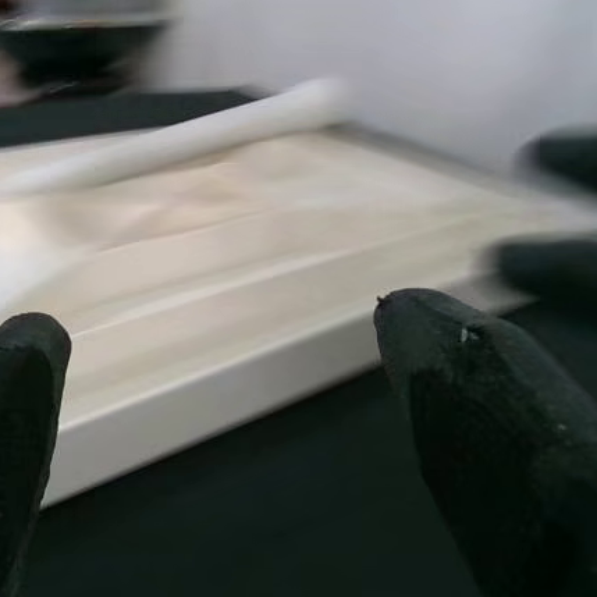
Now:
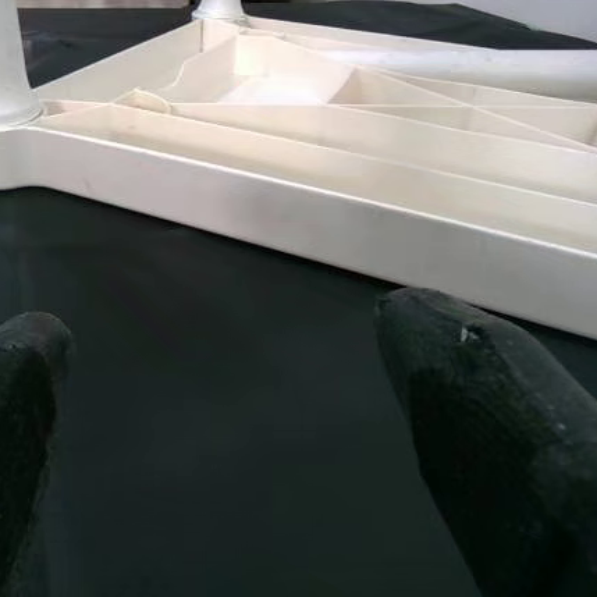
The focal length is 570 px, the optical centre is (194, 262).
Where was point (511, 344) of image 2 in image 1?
on the gripper
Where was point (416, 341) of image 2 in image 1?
on the gripper
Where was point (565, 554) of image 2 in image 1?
on the gripper
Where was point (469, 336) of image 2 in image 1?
on the gripper
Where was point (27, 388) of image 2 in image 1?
on the gripper
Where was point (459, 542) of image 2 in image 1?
on the gripper
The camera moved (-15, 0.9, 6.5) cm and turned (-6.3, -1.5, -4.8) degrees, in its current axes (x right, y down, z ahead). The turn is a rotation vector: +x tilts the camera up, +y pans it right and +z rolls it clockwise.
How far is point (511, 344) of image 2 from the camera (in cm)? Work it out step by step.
Same point in image 1: it moves with the camera, so can't triangulate
Estimated depth ~ 7.3 cm
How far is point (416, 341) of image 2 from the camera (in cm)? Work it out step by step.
Same point in image 1: it moves with the camera, so can't triangulate
Estimated depth ~ 8.6 cm
